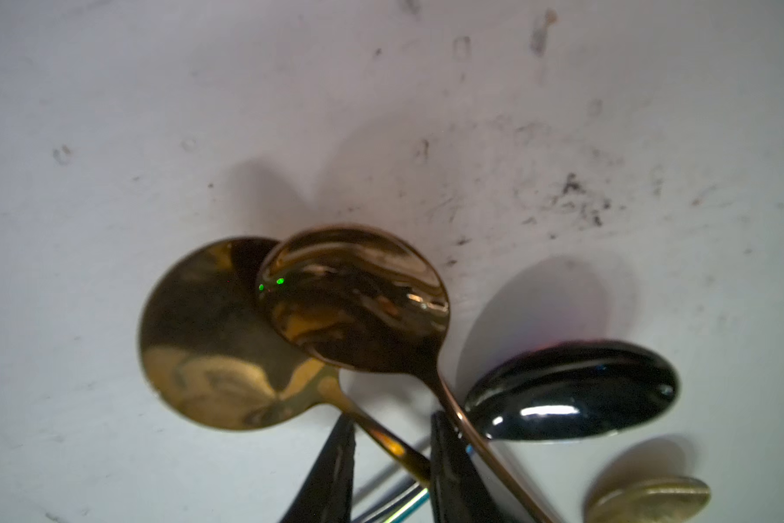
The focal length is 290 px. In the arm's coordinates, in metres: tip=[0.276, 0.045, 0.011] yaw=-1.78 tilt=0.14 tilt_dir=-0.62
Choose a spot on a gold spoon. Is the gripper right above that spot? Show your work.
Gold spoon: at (662, 500)
Where the gripper would land: (387, 427)
Error right in the image: about 0.099 m
Error up in the image: about -0.032 m
Image right, in the arm's axes = (cos(yaw), sin(yaw)) = (cos(-1.78), sin(-1.78)) = (-0.208, -0.978)
Image up, in the arm's axes = (-sin(yaw), cos(yaw)) = (0.978, -0.208)
Move = error right * image right + error up * image up = 0.099 * (-0.208, -0.978) + (-0.032) * (0.978, -0.208) = (-0.052, -0.090) m
Target = tip + move = (0.276, 0.045) + (-0.052, -0.090) = (0.224, -0.045) m
Distance to move = sqrt((-0.052)^2 + (-0.090)^2) = 0.104 m
Lined up (within 0.02 m)? 0.104 >= 0.02, so no
